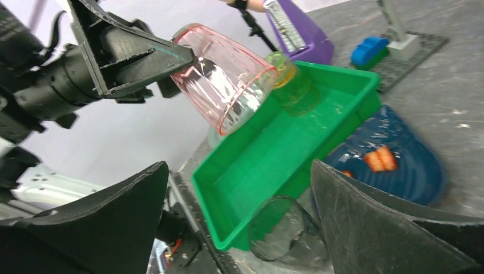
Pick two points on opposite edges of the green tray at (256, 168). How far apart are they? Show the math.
Actual size ≈ 36.8 cm
Opposite edges: (207, 225), (353, 69)
Apparent size = √((353 - 207)² + (225 - 69)²) = 214 px
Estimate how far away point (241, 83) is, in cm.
21.5
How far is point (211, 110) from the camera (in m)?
0.232
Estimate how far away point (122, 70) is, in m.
0.223
